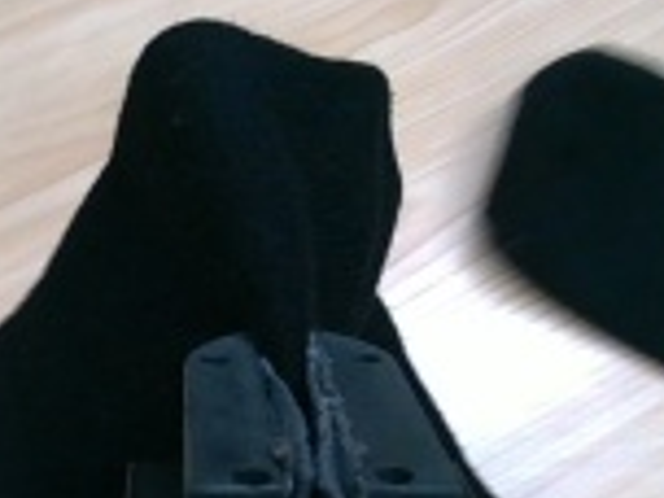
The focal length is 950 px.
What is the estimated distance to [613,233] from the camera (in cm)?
23.5

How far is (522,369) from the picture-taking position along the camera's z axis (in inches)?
8.26

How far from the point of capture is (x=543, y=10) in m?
0.29

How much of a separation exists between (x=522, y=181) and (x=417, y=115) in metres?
0.03

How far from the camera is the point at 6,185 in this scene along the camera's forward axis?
228 millimetres

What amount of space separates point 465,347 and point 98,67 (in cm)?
12.5

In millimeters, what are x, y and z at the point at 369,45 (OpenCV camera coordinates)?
(9, -55, 274)

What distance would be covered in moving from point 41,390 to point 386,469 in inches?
4.73

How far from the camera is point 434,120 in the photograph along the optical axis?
25.7 centimetres

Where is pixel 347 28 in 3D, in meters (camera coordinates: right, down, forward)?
(0.003, -0.061, 0.278)

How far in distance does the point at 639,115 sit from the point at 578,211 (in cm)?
3.9

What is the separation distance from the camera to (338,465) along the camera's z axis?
88mm

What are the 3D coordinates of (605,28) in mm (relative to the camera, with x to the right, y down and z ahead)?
(74, -61, 288)

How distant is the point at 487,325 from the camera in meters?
0.22

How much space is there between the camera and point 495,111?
0.856 feet

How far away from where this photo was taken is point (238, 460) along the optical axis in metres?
0.08

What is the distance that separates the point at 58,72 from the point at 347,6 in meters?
0.09

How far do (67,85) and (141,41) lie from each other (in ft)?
0.09
